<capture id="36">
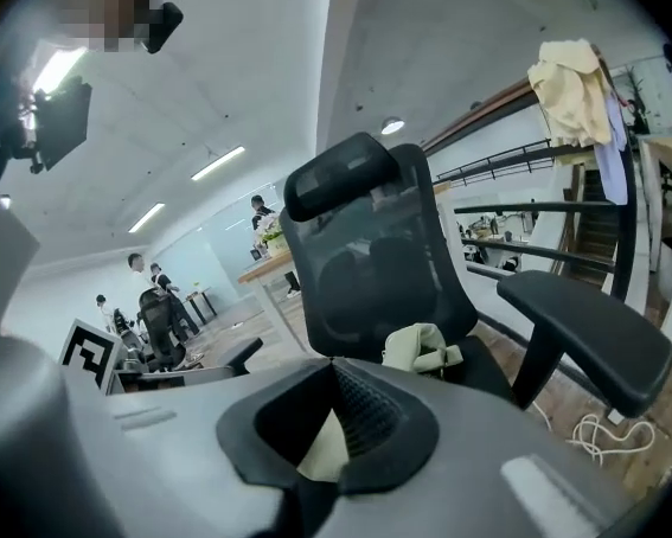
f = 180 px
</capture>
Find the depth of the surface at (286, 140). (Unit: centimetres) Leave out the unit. 366
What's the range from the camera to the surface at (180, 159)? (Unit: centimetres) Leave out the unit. 281
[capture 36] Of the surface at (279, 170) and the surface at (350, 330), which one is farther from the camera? surface at (279, 170)
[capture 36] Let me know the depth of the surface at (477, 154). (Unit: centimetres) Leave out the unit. 418
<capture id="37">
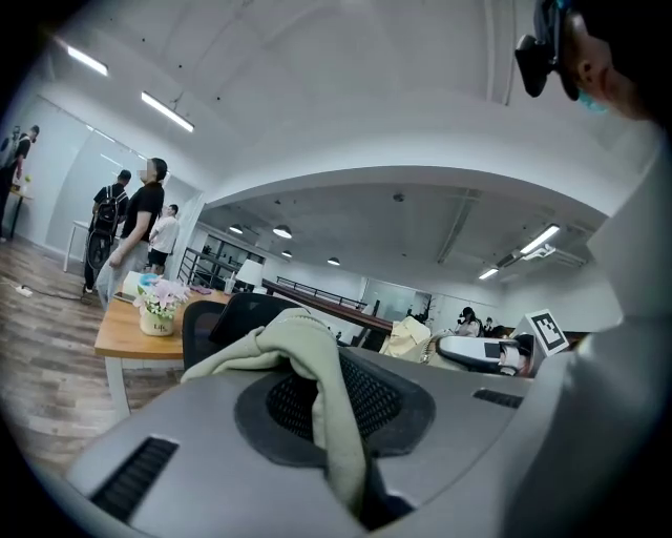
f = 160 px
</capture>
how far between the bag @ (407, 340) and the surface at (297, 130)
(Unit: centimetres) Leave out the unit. 310
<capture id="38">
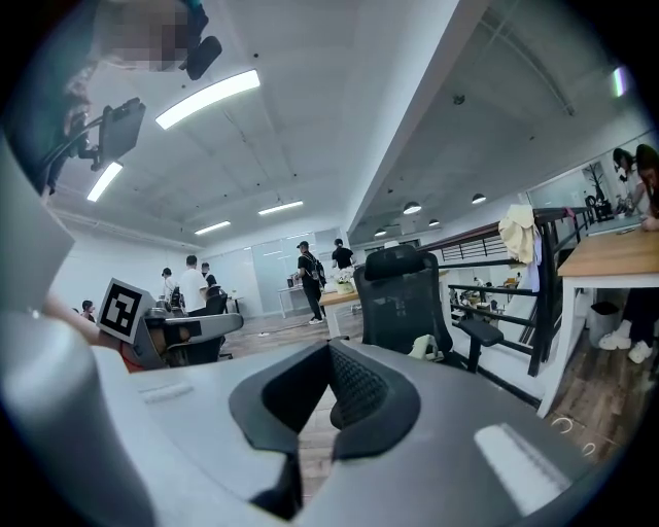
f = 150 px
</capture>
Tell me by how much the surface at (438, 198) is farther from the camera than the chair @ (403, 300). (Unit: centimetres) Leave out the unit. 420
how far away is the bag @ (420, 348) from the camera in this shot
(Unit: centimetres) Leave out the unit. 52
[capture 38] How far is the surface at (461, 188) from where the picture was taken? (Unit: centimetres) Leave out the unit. 416
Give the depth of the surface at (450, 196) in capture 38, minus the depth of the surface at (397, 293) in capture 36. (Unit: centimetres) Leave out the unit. 429
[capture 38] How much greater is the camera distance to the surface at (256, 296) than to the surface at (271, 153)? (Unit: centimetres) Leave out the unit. 161
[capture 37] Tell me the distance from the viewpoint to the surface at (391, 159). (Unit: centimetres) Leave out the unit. 112
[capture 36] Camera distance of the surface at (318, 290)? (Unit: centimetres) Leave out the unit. 53
